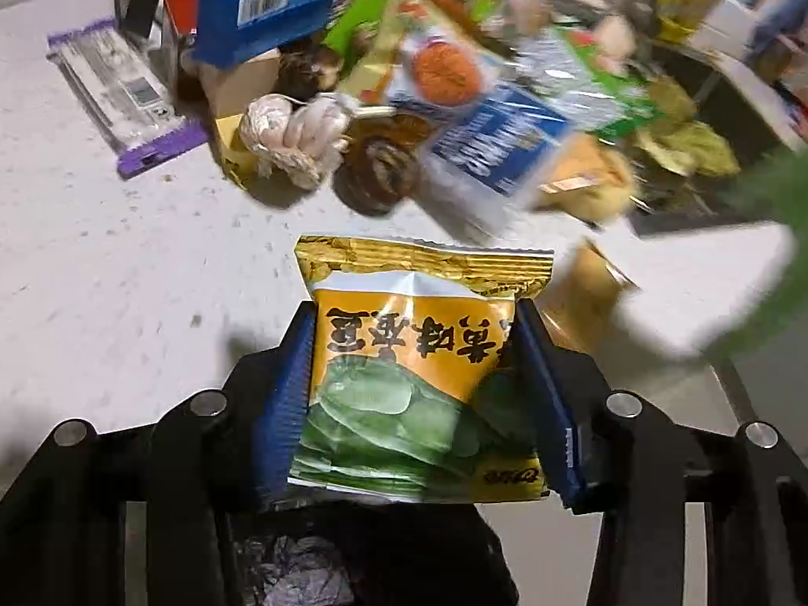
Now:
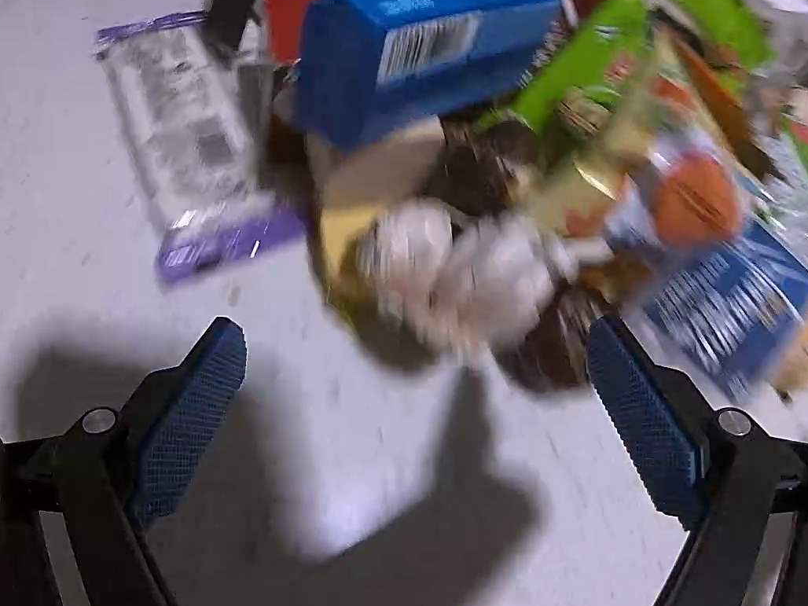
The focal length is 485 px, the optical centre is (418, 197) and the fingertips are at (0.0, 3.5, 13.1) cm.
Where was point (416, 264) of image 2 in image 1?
[272, 129]
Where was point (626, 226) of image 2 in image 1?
[399, 92]
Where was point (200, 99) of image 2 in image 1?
[130, 69]
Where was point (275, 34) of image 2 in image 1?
[175, 20]
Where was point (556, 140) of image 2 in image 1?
[354, 54]
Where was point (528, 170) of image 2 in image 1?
[332, 69]
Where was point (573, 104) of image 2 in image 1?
[360, 30]
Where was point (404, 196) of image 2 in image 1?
[261, 95]
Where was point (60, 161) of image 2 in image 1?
[39, 122]
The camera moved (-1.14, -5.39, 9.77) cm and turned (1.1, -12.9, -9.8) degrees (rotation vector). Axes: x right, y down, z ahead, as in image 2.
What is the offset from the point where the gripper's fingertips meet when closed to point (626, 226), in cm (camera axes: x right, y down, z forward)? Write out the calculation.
Same point in image 1: (399, 92)
Lens distortion: small
With the camera's turn undone = (399, 92) rotated by (-1.1, 12.9, 9.8) degrees = (526, 107)
Parallax in y = 107 - 226 = -119 px
Pixels from centre = 107 - 197 = -90 px
Depth = (focal length * move down - pixels from centre * move ahead) / parallax = (485 * (-5.39) - (-90) * 9.77) / (-119) = (-2614.15 - (-879.3)) / (-119) = -1734.85 / (-119) = 14.6 cm
Right of the camera ≈ 6.7 cm
Down from the camera ≈ 0.9 cm
From the fingertips = (right, down, depth) - fingertips = (6.7, 0.9, 14.6) - (0.0, 3.5, 13.1) = (6.7, -2.6, 1.5) cm
Is that point where the fingertips would close? no
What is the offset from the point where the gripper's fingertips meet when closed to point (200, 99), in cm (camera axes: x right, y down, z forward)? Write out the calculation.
Same point in image 1: (130, 69)
Lens distortion: too large to triangulate
Estimated depth ≈ 17.0 cm
Right of the camera ≈ -8.3 cm
Down from the camera ≈ -3.8 cm
From the fingertips = (right, down, depth) - fingertips = (-8.3, -3.8, 17.0) - (0.0, 3.5, 13.1) = (-8.3, -7.3, 3.9) cm
Is that point where the fingertips would close? no
